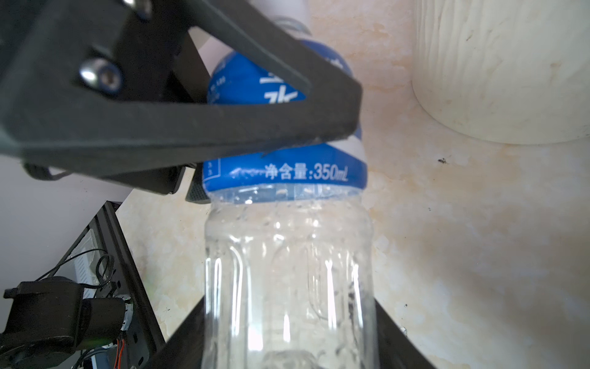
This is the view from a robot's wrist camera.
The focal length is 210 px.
What's farther from the viewpoint: the surface at (63, 325) or the surface at (180, 234)?
Looks like the surface at (180, 234).
From where this photo was taken, how far away is the surface at (45, 247)?
Estimated at 50.3 cm.
The surface at (63, 325) from the surface at (180, 234), distance?
They're about 16.7 cm apart.
How far back from the lens is the surface at (480, 341)?
18.0 cm, roughly.
Estimate the camera's range to the surface at (500, 121).
Looks like 20.5 cm.
From this vantage point, how far off is the surface at (76, 217)?
Around 52.0 cm.
Report the depth value at the surface at (421, 46).
Its depth is about 22.0 cm.
